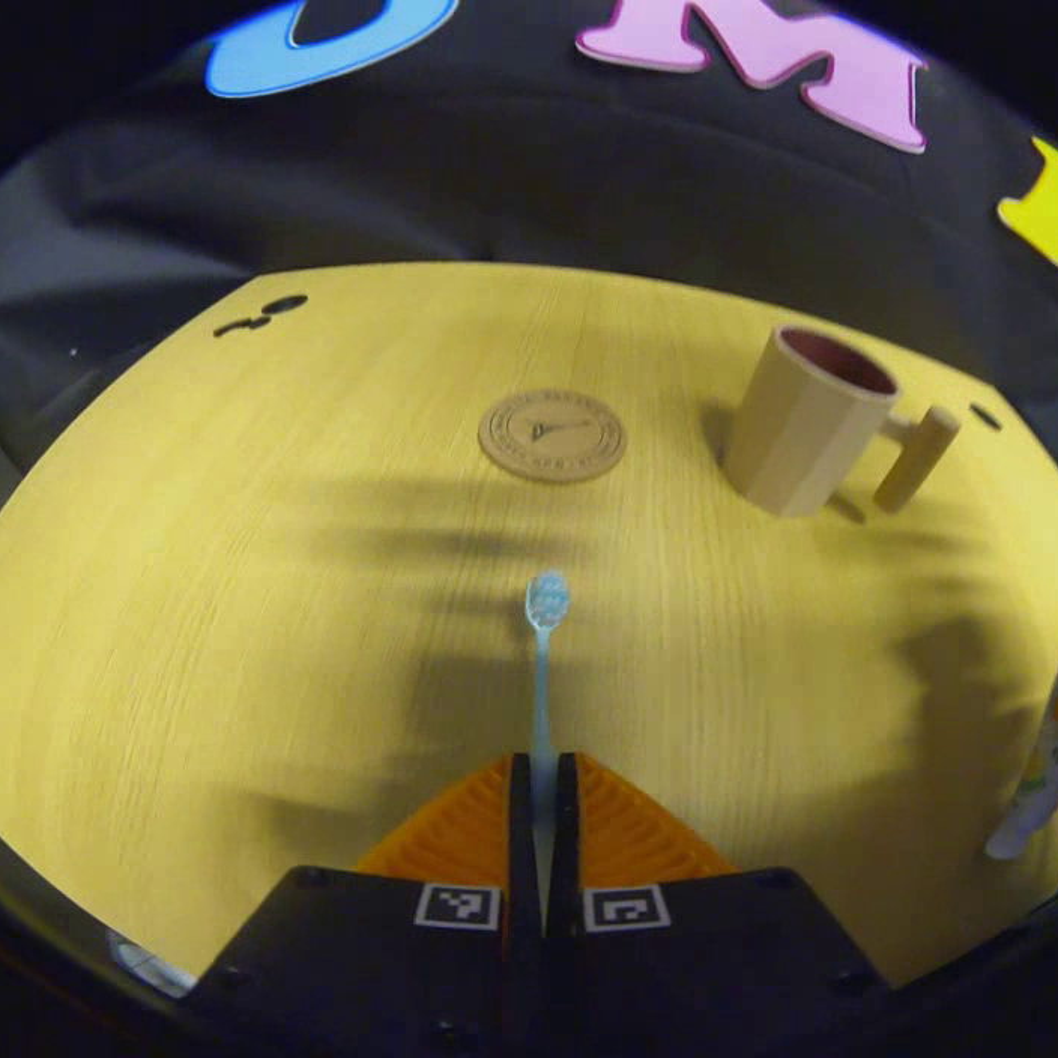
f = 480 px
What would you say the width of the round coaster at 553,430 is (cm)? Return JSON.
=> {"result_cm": 9}
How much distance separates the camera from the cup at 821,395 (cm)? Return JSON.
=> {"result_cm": 18}
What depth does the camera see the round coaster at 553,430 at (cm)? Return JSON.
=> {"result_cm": 29}
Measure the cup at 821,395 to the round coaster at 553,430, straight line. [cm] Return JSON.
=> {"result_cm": 16}
